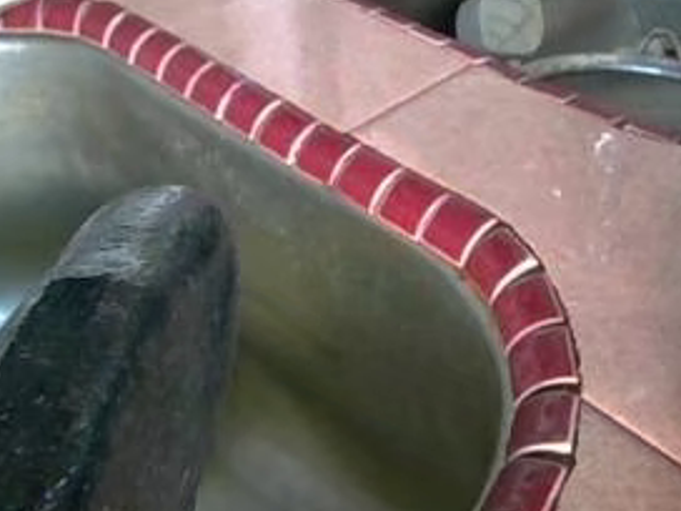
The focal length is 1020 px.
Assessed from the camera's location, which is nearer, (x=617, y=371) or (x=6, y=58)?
(x=617, y=371)

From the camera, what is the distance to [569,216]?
0.960 feet

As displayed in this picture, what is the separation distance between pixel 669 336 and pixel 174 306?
199 mm

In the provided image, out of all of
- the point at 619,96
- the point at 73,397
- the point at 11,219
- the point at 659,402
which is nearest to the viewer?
the point at 73,397

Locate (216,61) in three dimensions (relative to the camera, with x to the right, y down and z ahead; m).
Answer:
(-0.046, -0.073, 0.376)

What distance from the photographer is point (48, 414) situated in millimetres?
66

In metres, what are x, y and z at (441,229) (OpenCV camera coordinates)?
(0.031, -0.008, 0.300)

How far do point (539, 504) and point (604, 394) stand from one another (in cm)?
3.6

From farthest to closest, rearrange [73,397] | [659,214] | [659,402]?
1. [659,214]
2. [659,402]
3. [73,397]

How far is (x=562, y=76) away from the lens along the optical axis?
0.54 meters

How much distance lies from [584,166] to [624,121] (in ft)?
0.10

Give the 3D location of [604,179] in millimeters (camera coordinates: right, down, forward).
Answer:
(82, -24, 304)

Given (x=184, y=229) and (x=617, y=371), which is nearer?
(x=184, y=229)

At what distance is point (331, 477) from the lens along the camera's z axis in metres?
0.41

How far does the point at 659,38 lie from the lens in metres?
0.67

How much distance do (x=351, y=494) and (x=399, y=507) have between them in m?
0.02

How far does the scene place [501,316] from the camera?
0.27 m

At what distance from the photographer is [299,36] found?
1.271ft

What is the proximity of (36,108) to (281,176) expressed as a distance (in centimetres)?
14.6

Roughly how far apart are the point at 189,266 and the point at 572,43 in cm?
62.4

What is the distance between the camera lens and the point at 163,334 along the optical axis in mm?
78

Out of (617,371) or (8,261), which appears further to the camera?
(8,261)

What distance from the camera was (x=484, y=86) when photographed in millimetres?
350
